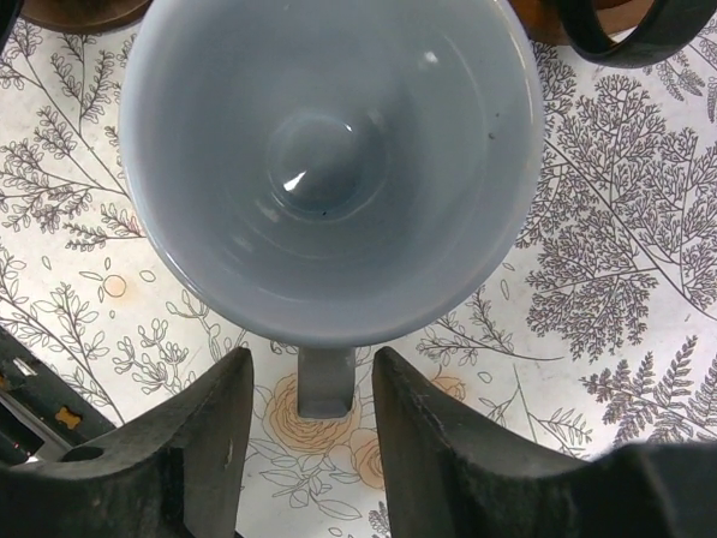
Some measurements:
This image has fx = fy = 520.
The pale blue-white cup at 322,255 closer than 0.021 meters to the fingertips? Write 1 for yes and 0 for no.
0
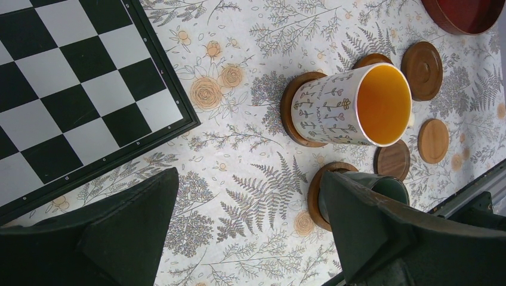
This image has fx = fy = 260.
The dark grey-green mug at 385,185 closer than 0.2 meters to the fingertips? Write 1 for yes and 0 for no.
0
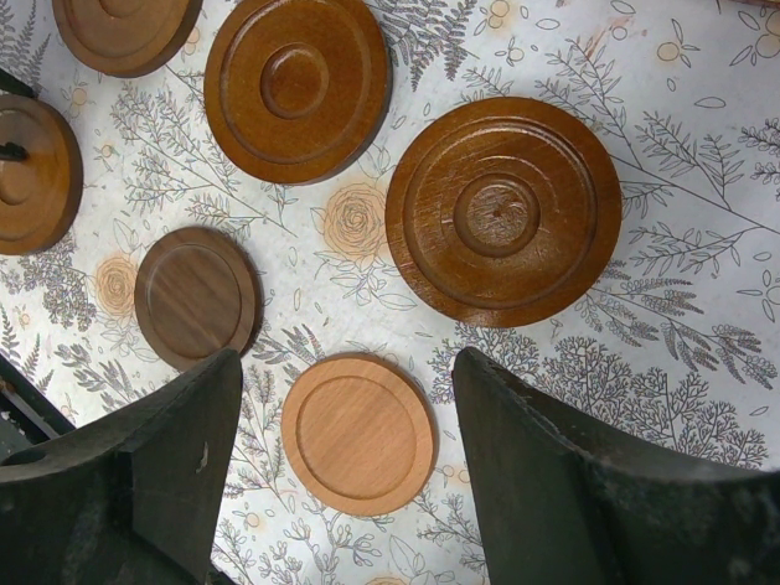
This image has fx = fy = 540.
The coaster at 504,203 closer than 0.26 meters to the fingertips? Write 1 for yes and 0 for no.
1
